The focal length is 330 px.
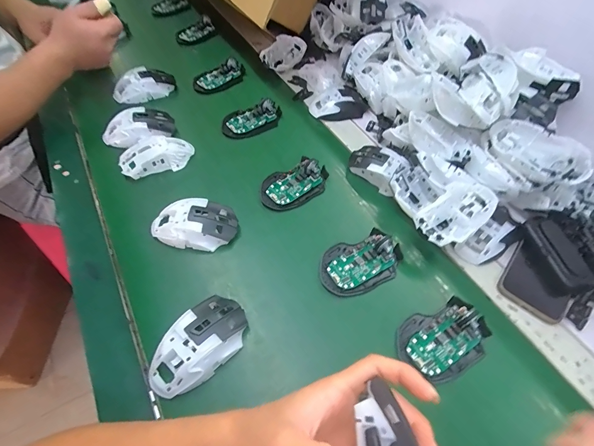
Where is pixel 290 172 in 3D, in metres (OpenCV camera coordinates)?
(-0.010, -0.080, 0.521)

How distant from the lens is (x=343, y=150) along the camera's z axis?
658 millimetres

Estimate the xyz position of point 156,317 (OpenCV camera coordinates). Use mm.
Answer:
(-220, 147, 510)

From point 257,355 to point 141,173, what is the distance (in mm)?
335

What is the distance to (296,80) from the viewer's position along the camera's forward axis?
27.24 inches

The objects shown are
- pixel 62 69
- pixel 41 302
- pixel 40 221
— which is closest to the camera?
pixel 62 69

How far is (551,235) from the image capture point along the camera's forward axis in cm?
43.7

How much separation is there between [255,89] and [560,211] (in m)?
0.573

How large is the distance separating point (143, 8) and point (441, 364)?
991mm

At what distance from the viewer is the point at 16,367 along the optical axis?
2.954 ft

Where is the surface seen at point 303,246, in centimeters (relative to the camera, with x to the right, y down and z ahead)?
(0.9, 3.2, 44.7)

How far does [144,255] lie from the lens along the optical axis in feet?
1.721

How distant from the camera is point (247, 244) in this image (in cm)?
45.0

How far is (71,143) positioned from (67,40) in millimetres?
158

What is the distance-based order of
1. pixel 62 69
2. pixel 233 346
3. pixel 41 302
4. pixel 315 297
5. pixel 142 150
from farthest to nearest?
pixel 41 302
pixel 62 69
pixel 142 150
pixel 315 297
pixel 233 346

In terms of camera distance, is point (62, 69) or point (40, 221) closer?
point (62, 69)

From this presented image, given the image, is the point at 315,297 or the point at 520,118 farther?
the point at 520,118

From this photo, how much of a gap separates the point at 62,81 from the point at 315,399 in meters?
0.705

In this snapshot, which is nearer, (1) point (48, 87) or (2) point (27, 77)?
(2) point (27, 77)

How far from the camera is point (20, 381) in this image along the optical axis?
3.189 feet

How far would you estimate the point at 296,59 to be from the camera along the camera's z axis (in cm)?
70.4

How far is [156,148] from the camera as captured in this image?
0.512m

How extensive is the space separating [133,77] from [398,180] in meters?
0.516
